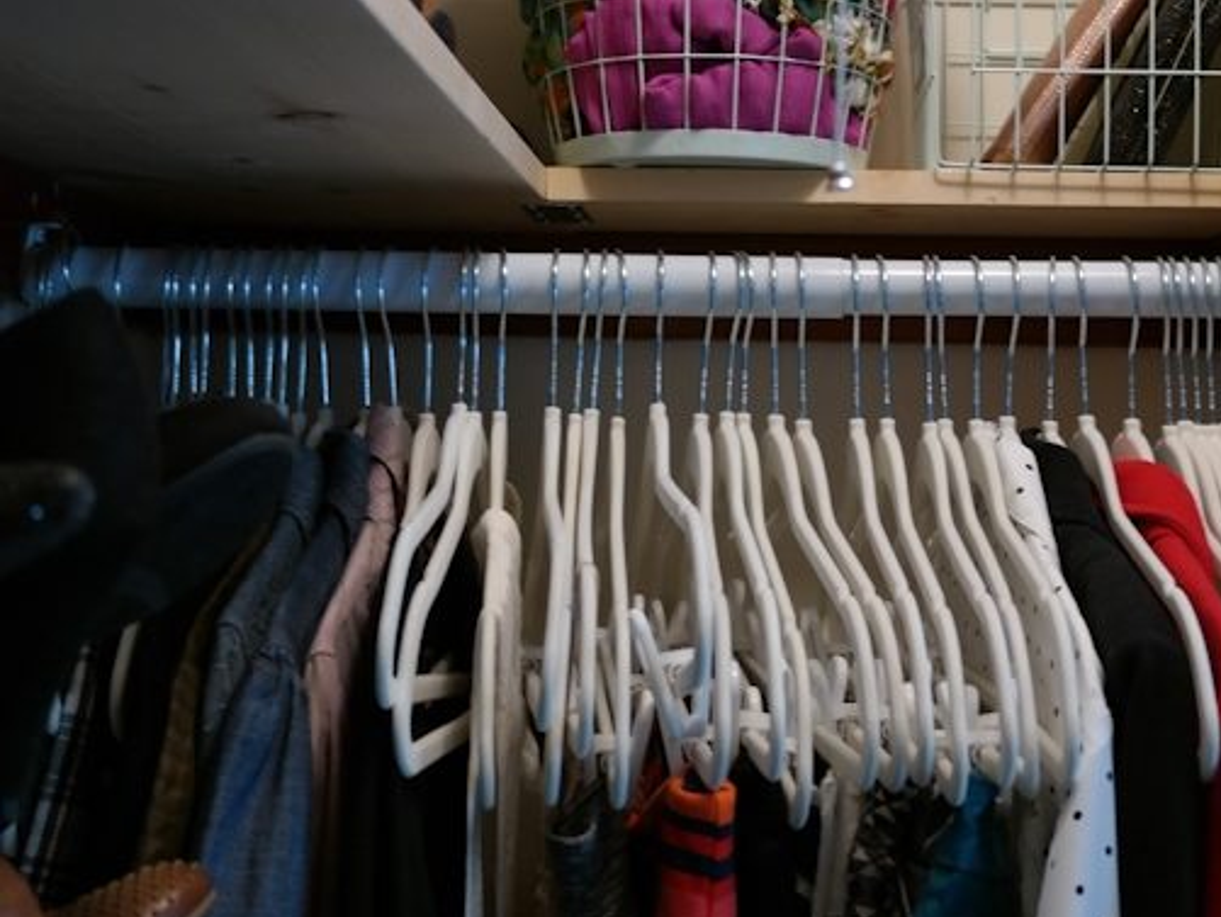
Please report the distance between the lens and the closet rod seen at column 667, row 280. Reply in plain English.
Somewhere near 116.8 cm.
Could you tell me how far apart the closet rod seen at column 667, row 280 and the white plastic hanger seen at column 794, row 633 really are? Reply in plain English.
The distance is about 24.5 cm.
